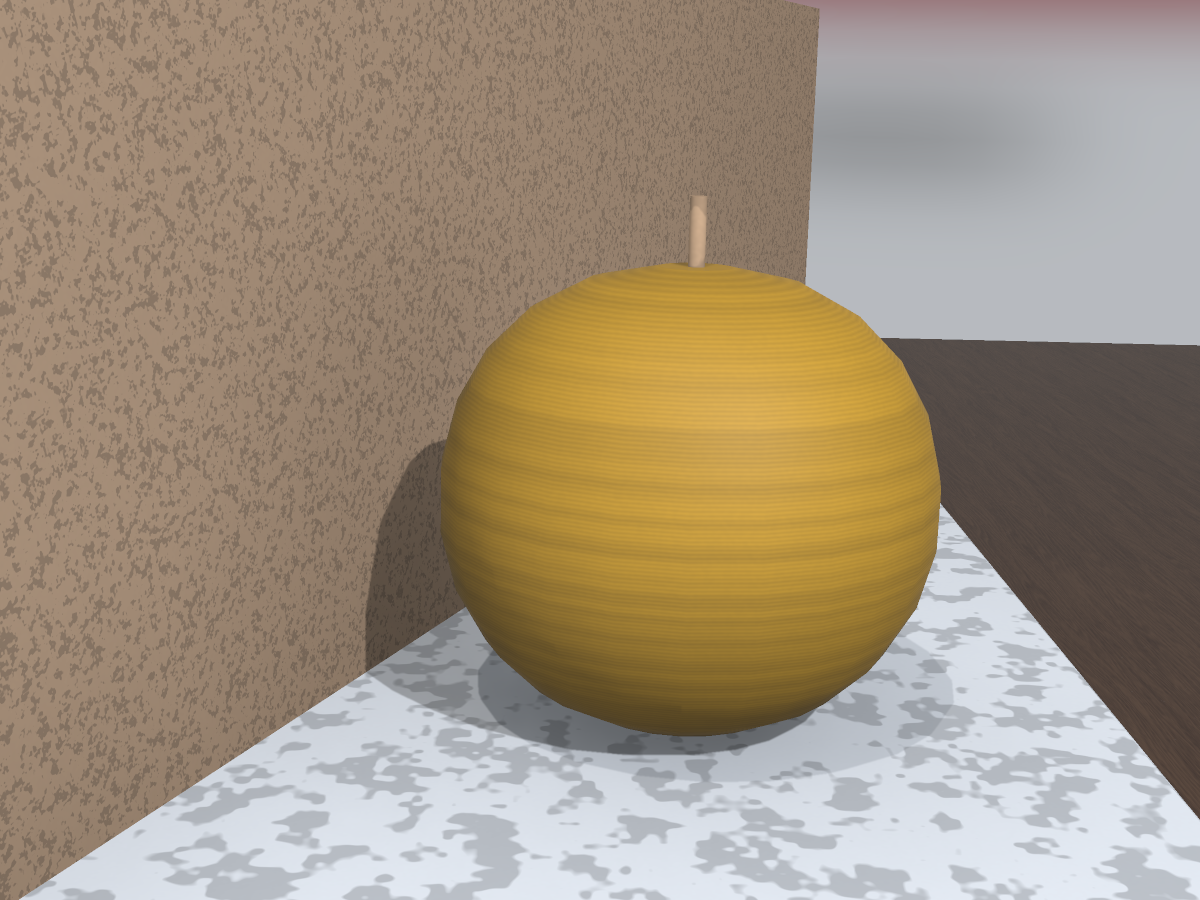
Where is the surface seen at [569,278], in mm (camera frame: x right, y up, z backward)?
(-6, 35, -323)

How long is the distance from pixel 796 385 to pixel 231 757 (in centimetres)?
9.5

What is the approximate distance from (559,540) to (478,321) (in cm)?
8.7

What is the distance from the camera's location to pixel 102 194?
185 millimetres

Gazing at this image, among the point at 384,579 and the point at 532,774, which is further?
the point at 384,579

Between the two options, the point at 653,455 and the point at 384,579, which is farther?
the point at 384,579

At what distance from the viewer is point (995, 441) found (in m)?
3.529

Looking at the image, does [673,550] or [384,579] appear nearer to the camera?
[673,550]

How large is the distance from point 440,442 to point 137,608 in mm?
84

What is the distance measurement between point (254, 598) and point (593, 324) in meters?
0.062

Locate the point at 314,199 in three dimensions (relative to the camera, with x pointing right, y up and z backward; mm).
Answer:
(-41, 36, -229)

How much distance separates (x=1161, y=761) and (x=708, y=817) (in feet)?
5.805

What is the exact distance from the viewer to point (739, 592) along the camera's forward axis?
20.3cm

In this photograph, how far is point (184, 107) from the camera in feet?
0.650

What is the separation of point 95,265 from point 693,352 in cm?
7.5

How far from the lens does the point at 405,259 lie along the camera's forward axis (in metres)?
0.256

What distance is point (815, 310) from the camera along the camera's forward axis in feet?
0.722

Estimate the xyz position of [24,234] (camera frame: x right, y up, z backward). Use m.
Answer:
(-0.063, 0.024, -0.174)

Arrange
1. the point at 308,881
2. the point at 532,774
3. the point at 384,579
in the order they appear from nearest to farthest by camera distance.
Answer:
the point at 308,881 → the point at 532,774 → the point at 384,579

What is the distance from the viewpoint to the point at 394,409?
0.258 meters

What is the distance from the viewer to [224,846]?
198 millimetres

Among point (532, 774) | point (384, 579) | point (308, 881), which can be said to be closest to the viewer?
point (308, 881)

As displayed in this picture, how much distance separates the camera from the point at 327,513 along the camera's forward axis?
24.1cm
